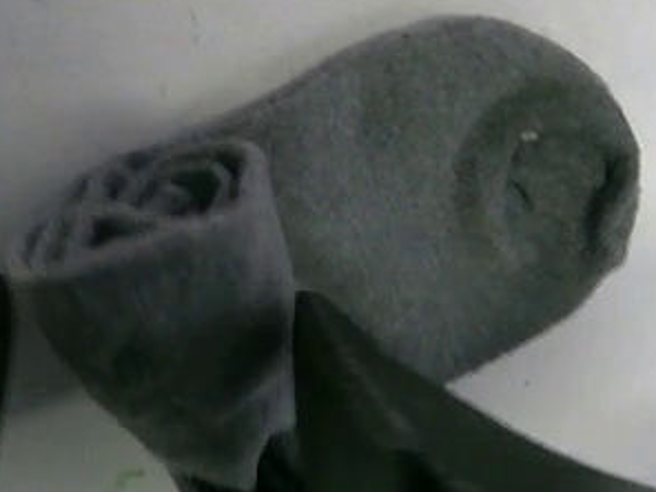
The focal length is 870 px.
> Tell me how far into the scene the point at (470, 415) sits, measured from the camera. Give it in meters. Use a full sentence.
The estimated depth of the point at (470, 415) from the camera is 0.098 m.
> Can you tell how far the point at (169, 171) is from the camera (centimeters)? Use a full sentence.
The estimated depth of the point at (169, 171) from the camera is 15.0 cm.
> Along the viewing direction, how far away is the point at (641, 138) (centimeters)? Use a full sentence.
The range from the camera to the point at (641, 138) is 25.6 cm.
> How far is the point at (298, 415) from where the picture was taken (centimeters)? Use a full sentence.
The point at (298, 415) has a depth from the camera of 15.4 cm.
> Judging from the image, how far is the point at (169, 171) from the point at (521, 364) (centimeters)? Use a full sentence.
The estimated distance from the point at (521, 364) to the point at (169, 171) is 14.4 cm.
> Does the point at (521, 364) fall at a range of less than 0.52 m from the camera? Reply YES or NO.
YES
